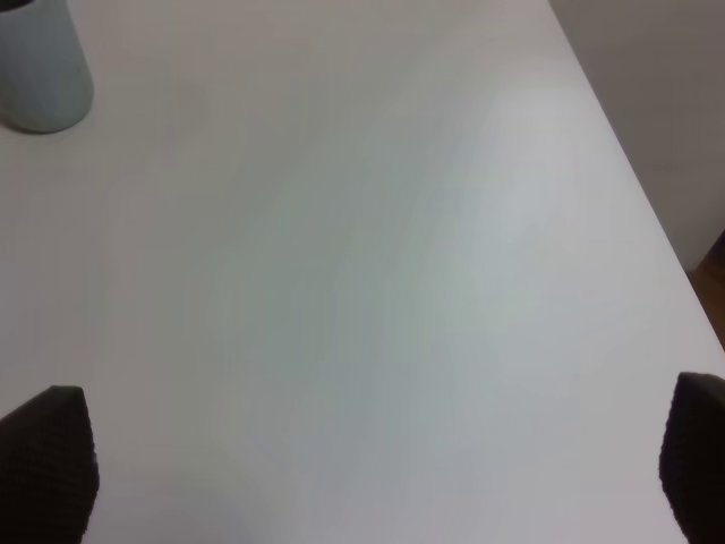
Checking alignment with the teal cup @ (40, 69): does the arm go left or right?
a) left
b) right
a)
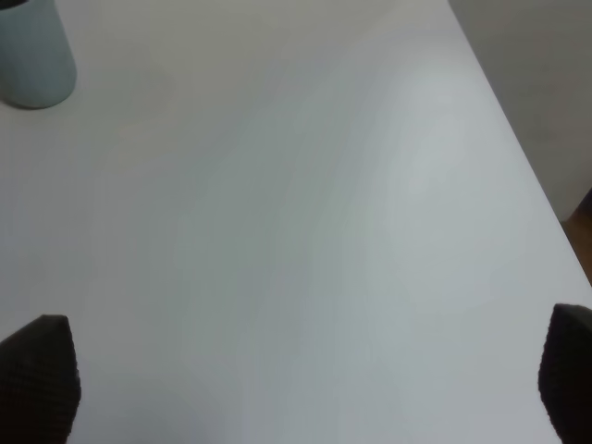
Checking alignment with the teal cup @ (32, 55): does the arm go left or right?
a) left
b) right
a)
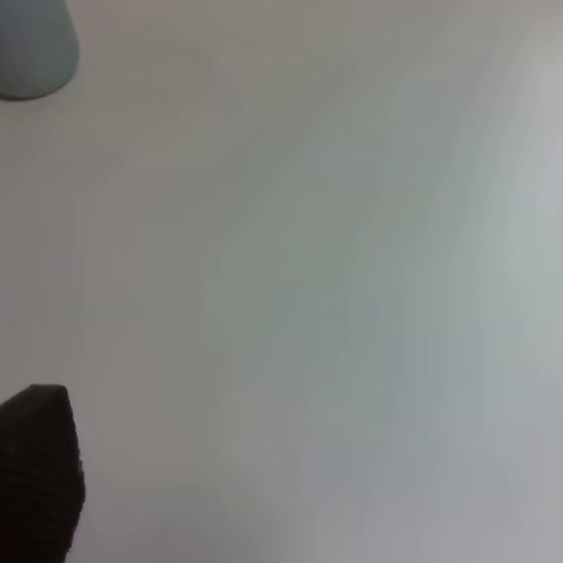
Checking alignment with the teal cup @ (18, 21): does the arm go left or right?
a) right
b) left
b)
